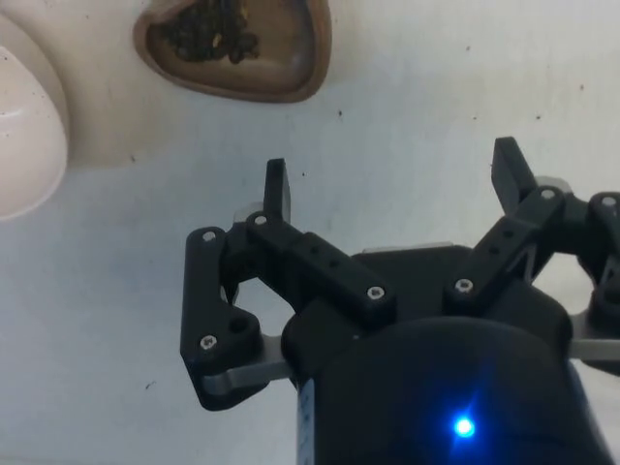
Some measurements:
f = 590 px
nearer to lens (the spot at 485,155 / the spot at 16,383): The spot at 485,155
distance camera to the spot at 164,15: 276 millimetres
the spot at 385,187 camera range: 381 millimetres
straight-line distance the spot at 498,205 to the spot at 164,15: 242 millimetres
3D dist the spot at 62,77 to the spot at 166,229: 118 millimetres
